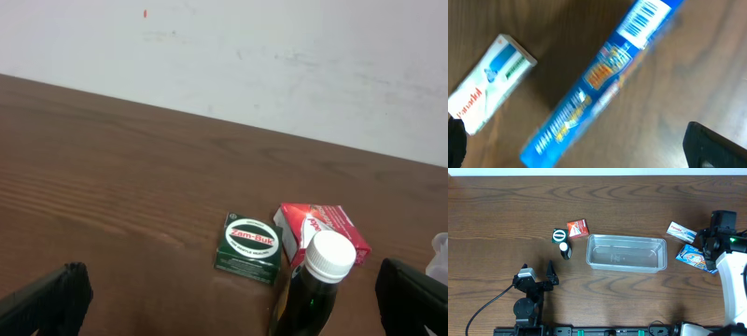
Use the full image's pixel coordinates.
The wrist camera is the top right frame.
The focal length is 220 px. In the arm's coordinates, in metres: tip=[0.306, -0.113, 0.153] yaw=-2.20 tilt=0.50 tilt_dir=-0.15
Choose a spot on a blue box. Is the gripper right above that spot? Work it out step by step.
Blue box: pixel (606, 76)
Going straight down, the gripper lands at: (596, 109)
Gap right in the image ≈ 0.007 m
Gap up in the image ≈ 0.023 m
Image right, in the arm's axes = (cos(yaw), sin(yaw)) = (cos(-2.20), sin(-2.20)) = (-0.589, -0.808)
Image up, in the arm's axes = (-sin(yaw), cos(yaw)) = (0.808, -0.589)
Move = gap right · image right + gap up · image up = 0.007 · (-0.589, -0.808) + 0.023 · (0.808, -0.589) = (0.014, -0.019) m
New position = tip + move = (0.306, -0.113) + (0.014, -0.019) = (0.320, -0.132) m
Distance to move = √(0.014² + (-0.019)²) = 0.024 m
Lined up (within 0.02 m)? 0.024 ≥ 0.02, so no
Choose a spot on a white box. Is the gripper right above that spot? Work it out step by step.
White box: pixel (491, 82)
Going straight down, the gripper lands at: (596, 109)
Gap right in the image ≈ -0.135 m
Gap up in the image ≈ 0.007 m
Image right, in the arm's axes = (cos(yaw), sin(yaw)) = (cos(-2.20), sin(-2.20)) = (-0.589, -0.808)
Image up, in the arm's axes = (-sin(yaw), cos(yaw)) = (0.808, -0.589)
Move = gap right · image right + gap up · image up = -0.135 · (-0.589, -0.808) + 0.007 · (0.808, -0.589) = (0.085, 0.105) m
New position = tip + move = (0.306, -0.113) + (0.085, 0.105) = (0.391, -0.008) m
Distance to move = √(0.085² + 0.105²) = 0.135 m
Lined up (within 0.02 m)? 0.135 ≥ 0.02, so no
